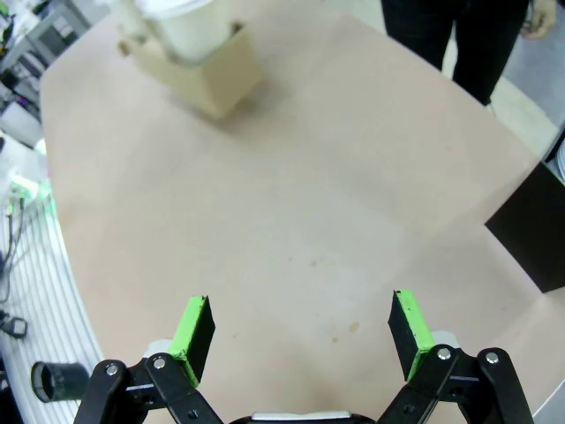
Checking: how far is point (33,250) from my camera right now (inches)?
approx. 25.2 inches

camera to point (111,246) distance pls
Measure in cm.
approx. 40.6 centimeters

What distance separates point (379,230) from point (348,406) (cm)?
approx. 18.7 centimeters

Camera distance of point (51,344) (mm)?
approx. 546 millimeters

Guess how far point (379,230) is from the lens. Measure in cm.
approx. 33.3 centimeters

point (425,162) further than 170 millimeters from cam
yes

